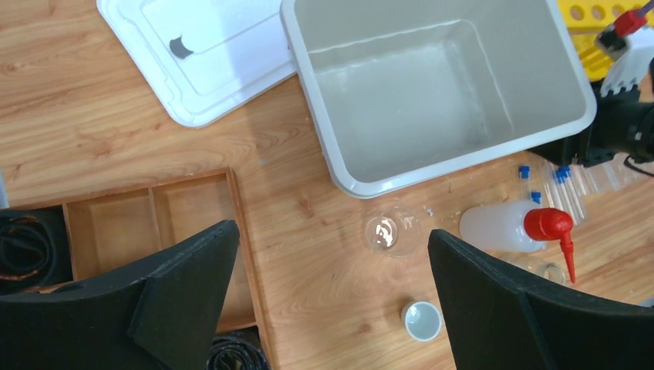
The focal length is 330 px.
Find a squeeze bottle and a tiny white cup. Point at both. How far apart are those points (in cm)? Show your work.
Squeeze bottle: pixel (511, 227), depth ≈ 35.7 cm
Tiny white cup: pixel (421, 314), depth ≈ 40.5 cm
Gap in the image plane ≈ 14.0 cm
Depth gap = 40.5 - 35.7 = 4.8 cm
Total distance = √(gap in the image plane² + depth gap²) = √(14.0² + 4.8²) = 14.8 cm
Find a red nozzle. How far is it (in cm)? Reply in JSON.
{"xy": [548, 221], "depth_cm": 32.0}
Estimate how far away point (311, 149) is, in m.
0.440
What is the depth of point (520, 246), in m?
0.357
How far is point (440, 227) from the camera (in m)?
0.451
